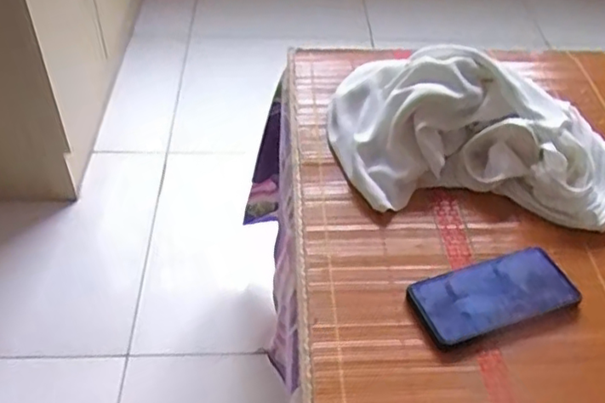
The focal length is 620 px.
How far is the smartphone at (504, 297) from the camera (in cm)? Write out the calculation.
Opposite edges: (421, 320), (562, 270)
Actual size across the view ≈ 14.6 cm
Size in the image = √((562 - 421)² + (320 - 270)²) = 150 px
Depth = focal length × actual size / size in the image = 620 × 14.6 / 150 = 60.3 cm
